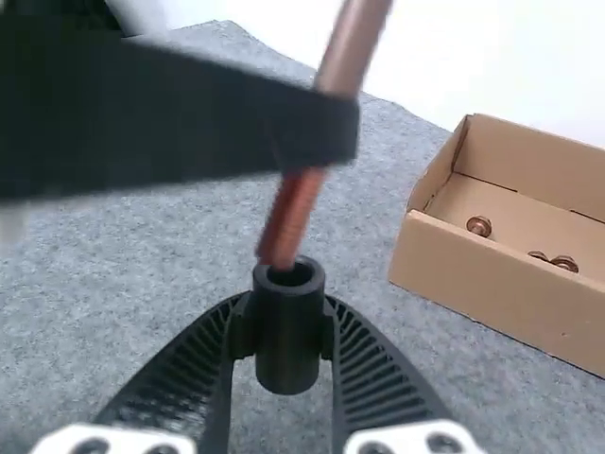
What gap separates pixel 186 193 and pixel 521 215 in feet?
1.003

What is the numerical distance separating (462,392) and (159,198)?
277mm

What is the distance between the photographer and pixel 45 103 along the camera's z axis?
0.159 feet

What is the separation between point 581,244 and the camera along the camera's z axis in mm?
374

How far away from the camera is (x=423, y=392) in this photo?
3.31 inches

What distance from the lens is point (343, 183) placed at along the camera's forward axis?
410 millimetres

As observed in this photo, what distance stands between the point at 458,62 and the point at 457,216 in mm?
204

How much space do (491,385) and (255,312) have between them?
0.215 m

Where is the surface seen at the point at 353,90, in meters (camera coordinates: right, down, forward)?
(0.009, -0.028, 0.088)

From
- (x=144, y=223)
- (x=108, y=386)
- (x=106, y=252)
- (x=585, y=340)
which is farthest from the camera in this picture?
(x=144, y=223)

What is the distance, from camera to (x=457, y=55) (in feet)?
1.578

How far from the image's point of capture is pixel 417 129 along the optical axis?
1.671 ft

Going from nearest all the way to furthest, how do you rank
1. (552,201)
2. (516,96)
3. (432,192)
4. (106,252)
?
(106,252) → (432,192) → (552,201) → (516,96)

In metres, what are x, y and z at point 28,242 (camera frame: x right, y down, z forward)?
(-0.208, 0.011, 0.314)

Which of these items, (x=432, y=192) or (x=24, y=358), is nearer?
(x=24, y=358)

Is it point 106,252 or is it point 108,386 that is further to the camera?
point 106,252

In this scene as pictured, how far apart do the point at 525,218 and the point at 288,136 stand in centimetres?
37.7

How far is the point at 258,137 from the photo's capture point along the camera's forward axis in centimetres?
7.0

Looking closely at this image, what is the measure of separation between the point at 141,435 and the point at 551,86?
0.479 m

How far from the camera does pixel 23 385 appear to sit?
0.236 m

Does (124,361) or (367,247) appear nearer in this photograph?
(124,361)

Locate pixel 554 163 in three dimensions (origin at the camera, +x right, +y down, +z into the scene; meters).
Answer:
(0.223, -0.059, 0.392)

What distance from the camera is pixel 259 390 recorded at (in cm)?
25.0
